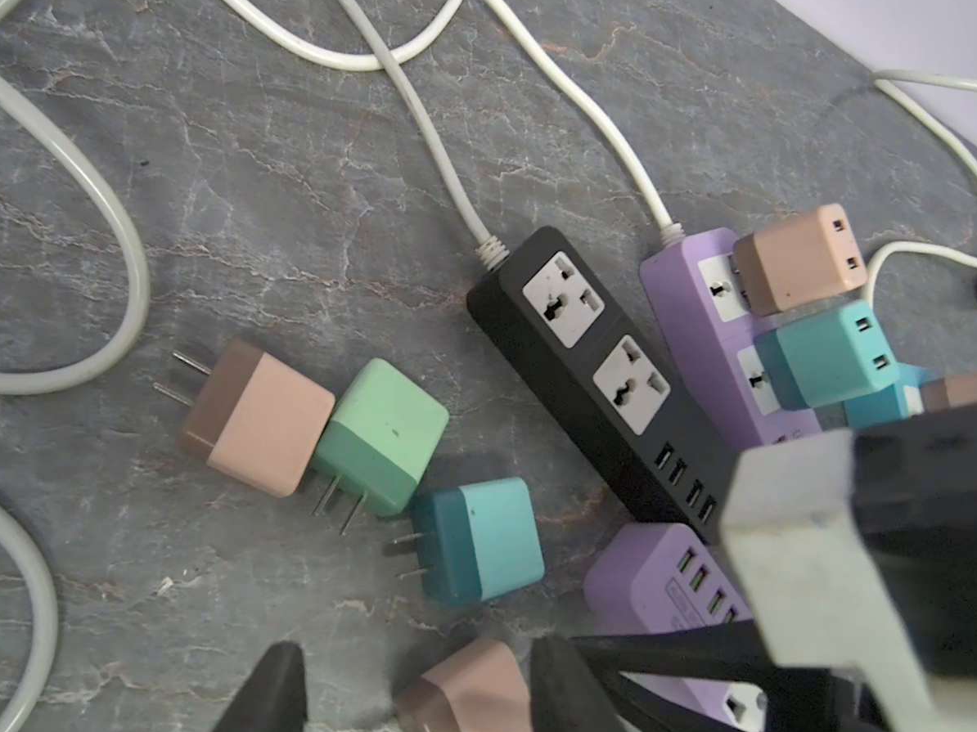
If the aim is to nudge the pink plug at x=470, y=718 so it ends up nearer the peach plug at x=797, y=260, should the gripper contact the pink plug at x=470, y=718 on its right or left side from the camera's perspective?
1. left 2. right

1.

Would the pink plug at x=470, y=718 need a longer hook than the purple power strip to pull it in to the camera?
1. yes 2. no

2.

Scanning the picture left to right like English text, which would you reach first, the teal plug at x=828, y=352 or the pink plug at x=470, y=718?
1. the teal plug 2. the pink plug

2.

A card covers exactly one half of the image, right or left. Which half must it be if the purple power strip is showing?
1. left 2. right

1.

